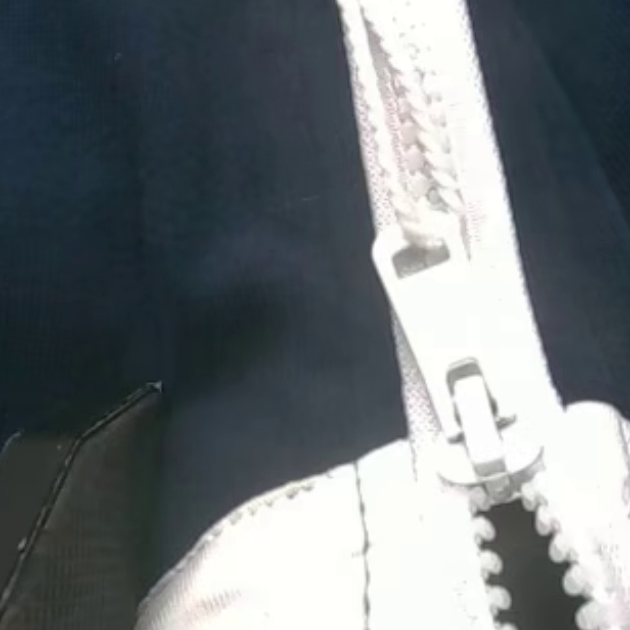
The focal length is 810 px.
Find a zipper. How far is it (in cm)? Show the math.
Location: (483, 403)
Edge pixels: (401, 368), (537, 332)
Apparent span = sqrt((537 - 401)^2 + (368 - 332)^2) = 141 px
True span: about 1.7 cm
Distance = focal length * true span / apparent span = 810 * 1.7 / 141 = 9.8 cm
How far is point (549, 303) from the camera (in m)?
0.10
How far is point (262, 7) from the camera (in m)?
0.11
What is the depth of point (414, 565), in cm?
8.2
